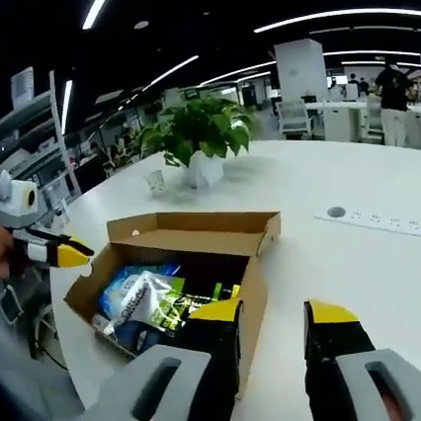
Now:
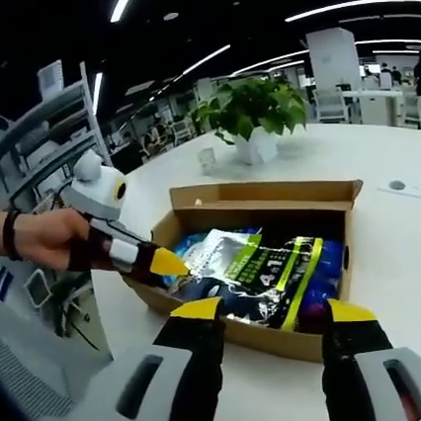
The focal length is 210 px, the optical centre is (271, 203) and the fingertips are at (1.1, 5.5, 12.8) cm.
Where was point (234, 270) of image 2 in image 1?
[159, 315]
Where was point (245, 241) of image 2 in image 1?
[167, 284]
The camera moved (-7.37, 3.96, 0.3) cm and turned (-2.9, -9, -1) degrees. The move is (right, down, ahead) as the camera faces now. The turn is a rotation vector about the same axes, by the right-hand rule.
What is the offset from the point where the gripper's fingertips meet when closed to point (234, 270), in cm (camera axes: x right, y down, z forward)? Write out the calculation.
Same point in image 1: (159, 315)
Lens distortion: too large to triangulate
Depth by eye ≈ 21.5 cm
Right of the camera ≈ -4.0 cm
Down from the camera ≈ 7.2 cm
From the fingertips = (right, down, depth) − fingertips = (-4.0, 7.2, 21.5) − (1.1, 5.5, 12.8) = (-5.1, 1.7, 8.7) cm
If I closed now, would that point be between the fingertips? no
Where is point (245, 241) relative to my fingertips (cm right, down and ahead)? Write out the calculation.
Same point in image 1: (167, 284)
Lens distortion: too large to triangulate
Depth by eye ≈ 25.4 cm
Right of the camera = (x − centre x) × depth ÷ focal length = (245 − 271) × 25.4 ÷ 210 = -3.1 cm
Down from the camera = (y − centre y) × depth ÷ focal length = (241 − 203) × 25.4 ÷ 210 = 4.6 cm
From the fingertips = (right, down, depth) − fingertips = (-3.1, 4.6, 25.4) − (1.1, 5.5, 12.8) = (-4.2, -0.9, 12.6) cm
If I closed now, would that point be between the fingertips? no
